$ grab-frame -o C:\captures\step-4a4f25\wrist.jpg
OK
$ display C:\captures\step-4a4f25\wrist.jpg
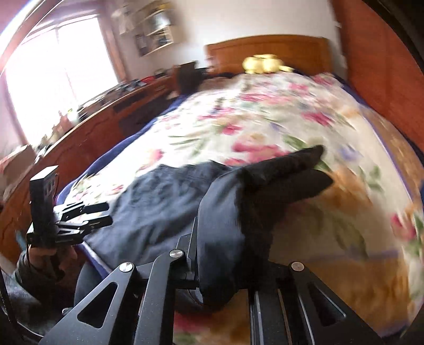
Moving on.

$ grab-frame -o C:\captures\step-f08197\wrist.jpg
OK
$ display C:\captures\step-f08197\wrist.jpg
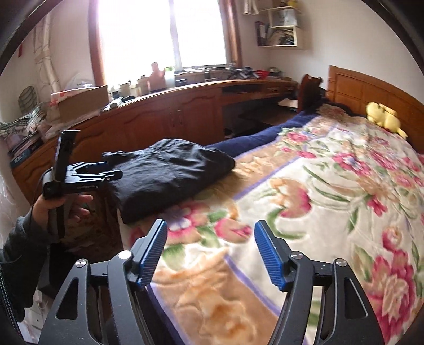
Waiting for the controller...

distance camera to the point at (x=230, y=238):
298 millimetres.
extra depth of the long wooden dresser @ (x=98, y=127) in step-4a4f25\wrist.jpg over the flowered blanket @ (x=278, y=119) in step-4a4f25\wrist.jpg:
522 millimetres.
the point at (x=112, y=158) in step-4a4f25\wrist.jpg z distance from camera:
663 millimetres.
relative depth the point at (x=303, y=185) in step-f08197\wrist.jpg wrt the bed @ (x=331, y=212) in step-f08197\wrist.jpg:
84 millimetres.
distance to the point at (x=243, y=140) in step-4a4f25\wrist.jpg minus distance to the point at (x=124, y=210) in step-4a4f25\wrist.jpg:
155 millimetres.
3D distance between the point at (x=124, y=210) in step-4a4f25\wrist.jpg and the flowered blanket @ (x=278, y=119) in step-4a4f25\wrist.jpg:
592 millimetres.
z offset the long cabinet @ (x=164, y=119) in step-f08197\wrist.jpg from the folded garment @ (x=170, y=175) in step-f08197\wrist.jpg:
534 millimetres.
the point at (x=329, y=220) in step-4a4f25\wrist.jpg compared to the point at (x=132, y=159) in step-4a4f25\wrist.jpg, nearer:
The point at (x=329, y=220) in step-4a4f25\wrist.jpg.
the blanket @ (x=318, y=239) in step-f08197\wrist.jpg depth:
267 millimetres.
